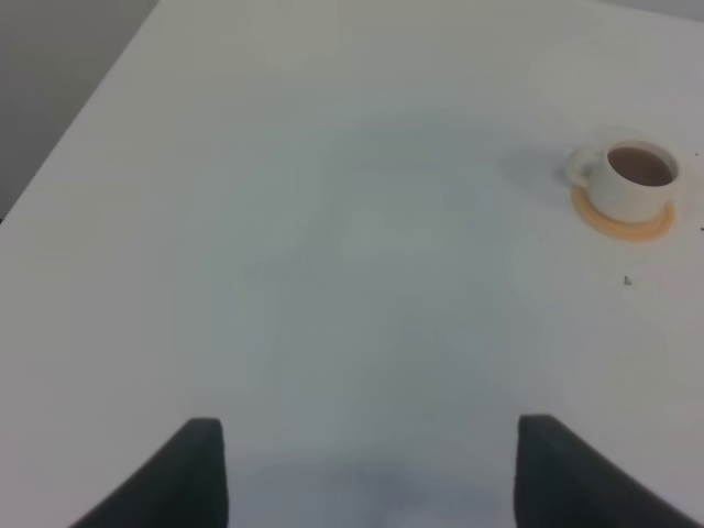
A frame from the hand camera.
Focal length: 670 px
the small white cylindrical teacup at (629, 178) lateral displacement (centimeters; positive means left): -19.2
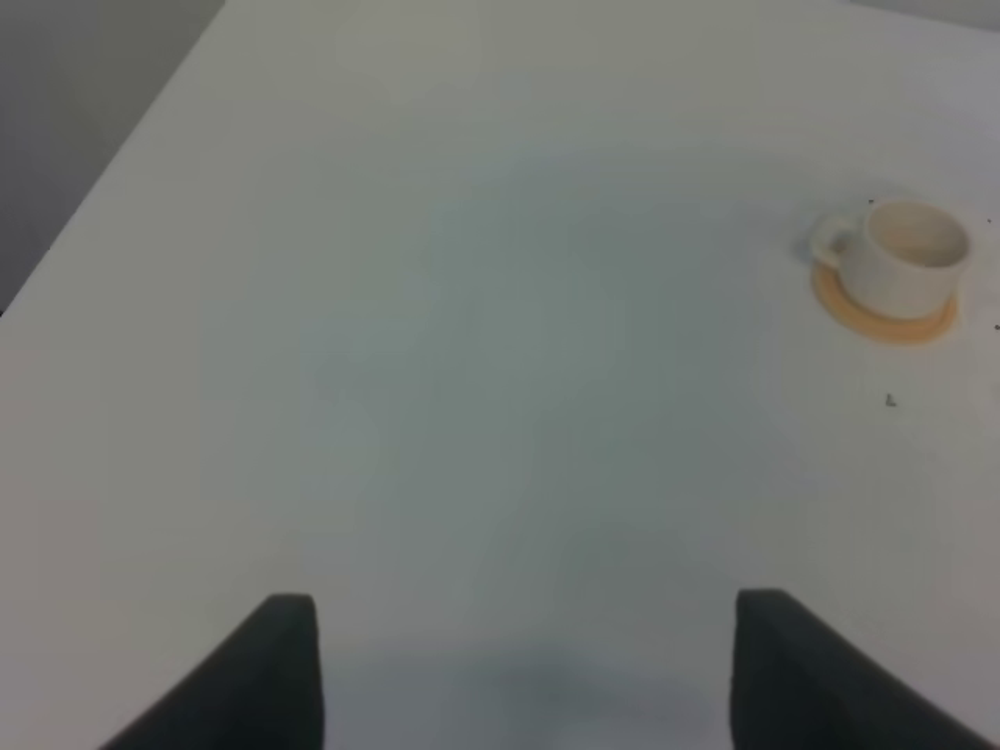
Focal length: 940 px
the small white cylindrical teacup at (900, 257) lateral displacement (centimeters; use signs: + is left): -19.9
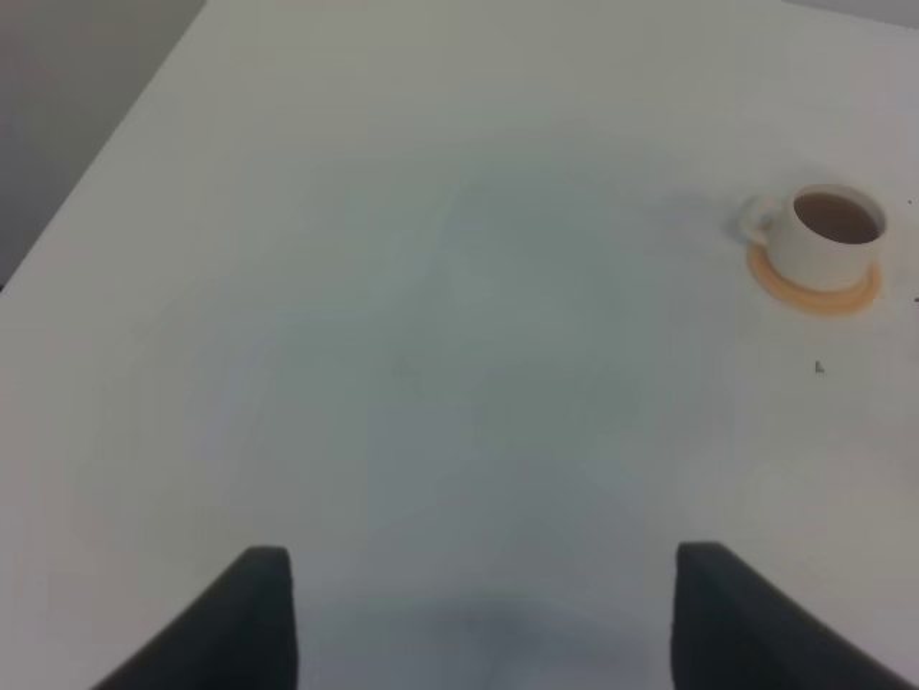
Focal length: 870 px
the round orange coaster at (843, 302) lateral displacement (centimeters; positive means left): -20.4
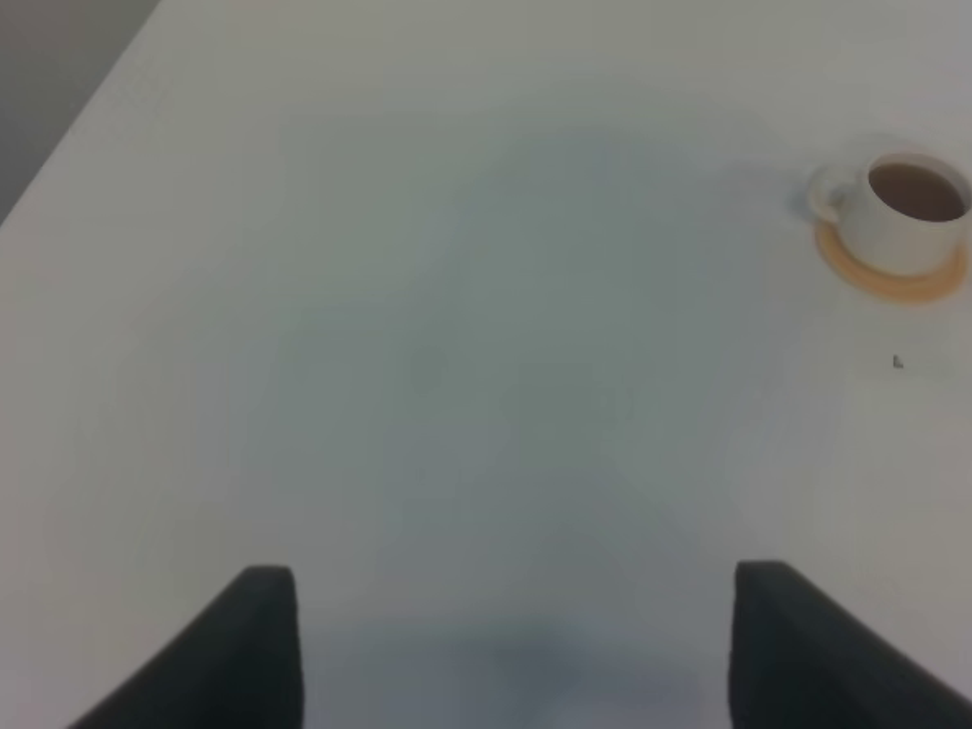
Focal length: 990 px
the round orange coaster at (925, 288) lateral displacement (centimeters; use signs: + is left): -20.4
